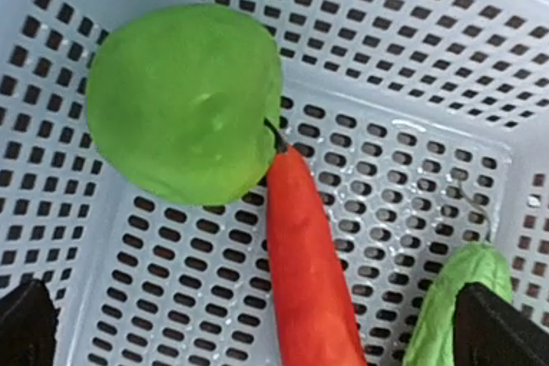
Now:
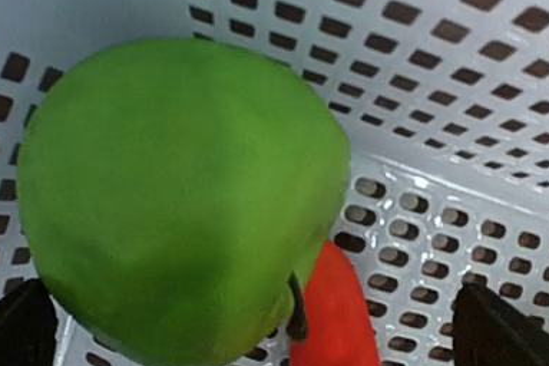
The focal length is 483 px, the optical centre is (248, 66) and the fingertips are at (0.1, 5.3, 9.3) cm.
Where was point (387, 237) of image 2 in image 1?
[329, 145]
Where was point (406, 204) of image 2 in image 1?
[341, 122]
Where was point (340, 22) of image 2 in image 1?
out of view
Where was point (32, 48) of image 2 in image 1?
[95, 15]
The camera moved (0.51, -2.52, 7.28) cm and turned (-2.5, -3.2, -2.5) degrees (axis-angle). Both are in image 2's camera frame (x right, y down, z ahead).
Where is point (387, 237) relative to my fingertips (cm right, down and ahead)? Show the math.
Match in image 1: (329, 145)
Lens distortion: too large to triangulate
Depth ~ 14.9 cm
Right of the camera ~ 4.6 cm
Down from the camera ~ 5.7 cm
From the fingertips = (right, down, depth) - fingertips = (4.6, 5.7, 14.9) - (0.1, 5.3, 9.3) = (4.5, 0.4, 5.6) cm
Would the fingertips close on that exact spot? no
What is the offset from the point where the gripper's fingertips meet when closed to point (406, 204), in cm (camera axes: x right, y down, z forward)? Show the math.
Match in image 1: (341, 122)
Lens distortion: large, but it has little effect on this depth
Corrected for the turn = (341, 122) rotated by (2.5, 3.2, 2.5) degrees = (367, 106)
Parallax in y = 106 - 204 = -98 px
Pixels from centre = 106 - 66 = 40 px
Depth = (focal length * move down - pixels from centre * move ahead) / parallax = (483 * (-2.52) - 40 * 7.28) / (-98) = (-1217.16 - 291.2) / (-98) = -1508.36 / (-98) = 15.4 cm
Right of the camera ~ 5.4 cm
Down from the camera ~ 4.7 cm
From the fingertips = (right, down, depth) - fingertips = (5.4, 4.7, 15.4) - (0.1, 5.3, 9.3) = (5.3, -0.6, 6.1) cm
Would the fingertips close on that exact spot? no
